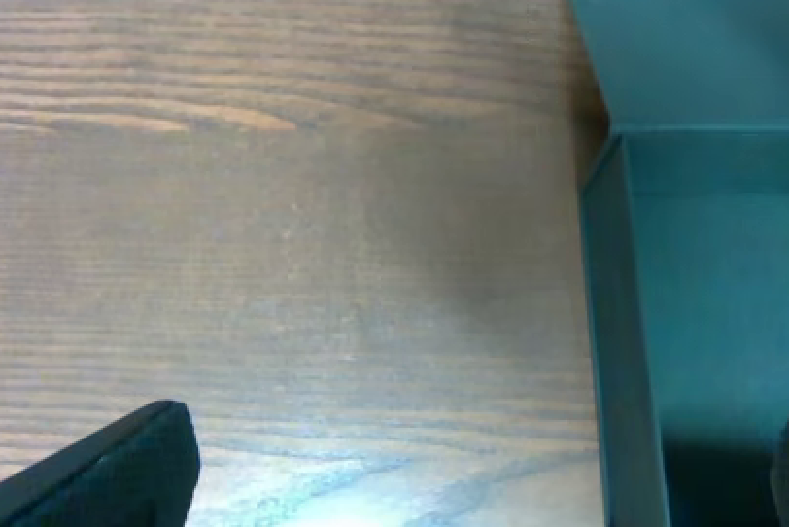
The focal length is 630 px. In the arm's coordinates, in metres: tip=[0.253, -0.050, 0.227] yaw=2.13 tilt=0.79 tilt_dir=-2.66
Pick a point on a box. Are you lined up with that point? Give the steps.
Box: at (772, 308)
Spot straight below the gripper: (442, 432)
Error right in the image ≈ 0.180 m
Error up in the image ≈ 0.065 m
Image right, in the arm's axes = (cos(yaw), sin(yaw)) = (cos(2.13), sin(2.13)) = (-0.531, 0.848)
Image up, in the arm's axes = (-sin(yaw), cos(yaw)) = (-0.848, -0.531)
Move = error right × image right + error up × image up = 0.180 × (-0.531, 0.848) + 0.065 × (-0.848, -0.531) = (-0.151, 0.118) m
Goal = tip + move = (0.253, -0.050) + (-0.151, 0.118) = (0.102, 0.068) m
Length of the move = √((-0.151)² + 0.118²) = 0.192 m
Lined up (within 0.02 m)? 0.192 ≥ 0.02, so no
